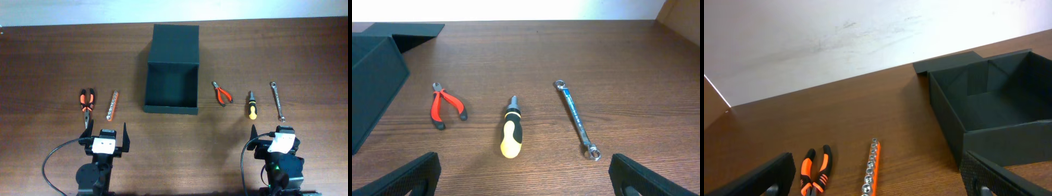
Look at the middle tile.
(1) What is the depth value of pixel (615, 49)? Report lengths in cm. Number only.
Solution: 46.0
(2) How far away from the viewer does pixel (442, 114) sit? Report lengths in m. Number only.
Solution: 0.288
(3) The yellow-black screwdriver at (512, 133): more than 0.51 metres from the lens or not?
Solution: No
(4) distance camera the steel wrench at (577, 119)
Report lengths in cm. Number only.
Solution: 28.3
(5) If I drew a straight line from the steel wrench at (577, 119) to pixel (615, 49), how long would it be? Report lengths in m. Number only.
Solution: 0.283
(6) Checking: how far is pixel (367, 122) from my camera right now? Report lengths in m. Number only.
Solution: 0.250
